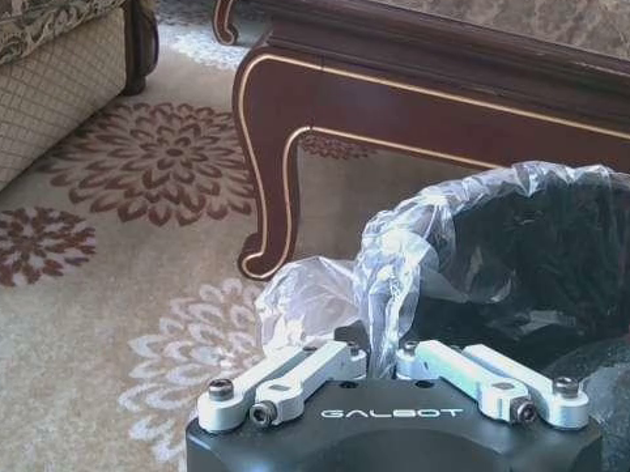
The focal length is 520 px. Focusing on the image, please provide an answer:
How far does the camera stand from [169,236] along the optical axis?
0.962 meters

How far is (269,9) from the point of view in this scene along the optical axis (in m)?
0.622

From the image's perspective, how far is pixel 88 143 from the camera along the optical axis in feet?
3.827

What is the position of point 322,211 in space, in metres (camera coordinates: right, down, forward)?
(0.016, -0.053, 1.109)

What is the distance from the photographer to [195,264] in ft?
2.994

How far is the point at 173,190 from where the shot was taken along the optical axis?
3.539ft

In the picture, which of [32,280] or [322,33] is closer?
[322,33]

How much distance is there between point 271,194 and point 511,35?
408 millimetres

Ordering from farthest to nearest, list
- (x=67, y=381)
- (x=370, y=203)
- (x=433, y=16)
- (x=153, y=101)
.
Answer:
(x=153, y=101) → (x=370, y=203) → (x=67, y=381) → (x=433, y=16)

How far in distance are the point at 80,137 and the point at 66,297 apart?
0.505 m

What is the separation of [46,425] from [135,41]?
37.94 inches

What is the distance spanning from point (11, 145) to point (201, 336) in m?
0.477

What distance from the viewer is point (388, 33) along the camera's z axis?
0.622 meters

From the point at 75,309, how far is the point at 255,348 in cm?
27.5

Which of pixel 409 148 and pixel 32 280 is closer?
pixel 409 148

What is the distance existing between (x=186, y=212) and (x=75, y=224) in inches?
7.70

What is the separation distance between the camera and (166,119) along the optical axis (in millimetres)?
1320

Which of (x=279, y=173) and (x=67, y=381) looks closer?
(x=67, y=381)

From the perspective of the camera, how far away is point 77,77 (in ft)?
3.501

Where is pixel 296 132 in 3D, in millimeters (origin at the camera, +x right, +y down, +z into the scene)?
(-27, -148, 736)

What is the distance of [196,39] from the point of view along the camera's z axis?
6.089 ft

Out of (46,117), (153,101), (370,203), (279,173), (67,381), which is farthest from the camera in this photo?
(153,101)

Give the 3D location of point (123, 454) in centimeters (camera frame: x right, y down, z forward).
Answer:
(-22.5, 25.8, 62.9)
